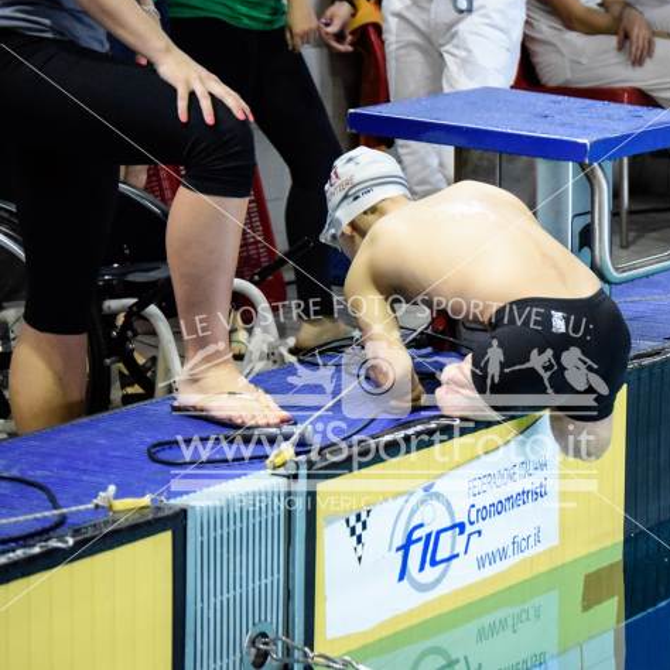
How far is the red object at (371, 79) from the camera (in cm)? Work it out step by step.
Edges: (369, 24), (379, 148)
Real span ≈ 38.5 cm
Apparent span = √((379 - 369)² + (148 - 24)²) = 124 px
Focal length ≈ 3150 px
Depth = focal length · real span / apparent span = 3150 · 38.5 / 124 = 978.0 cm
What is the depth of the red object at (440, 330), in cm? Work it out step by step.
Edges: (442, 310), (442, 350)
Real span ≈ 8.1 cm
Apparent span = 350 - 310 = 40 px
Depth = focal length · real span / apparent span = 3150 · 8.1 / 40 = 637.9 cm
